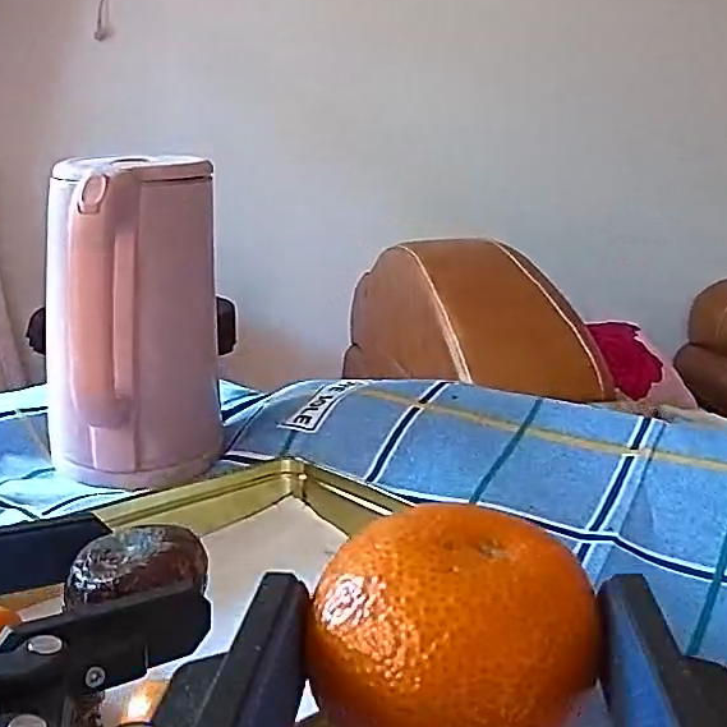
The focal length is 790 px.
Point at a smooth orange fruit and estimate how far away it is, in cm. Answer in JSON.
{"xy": [455, 631], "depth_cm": 10.0}
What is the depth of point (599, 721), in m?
0.312
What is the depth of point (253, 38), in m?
2.334
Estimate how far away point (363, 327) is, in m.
2.109
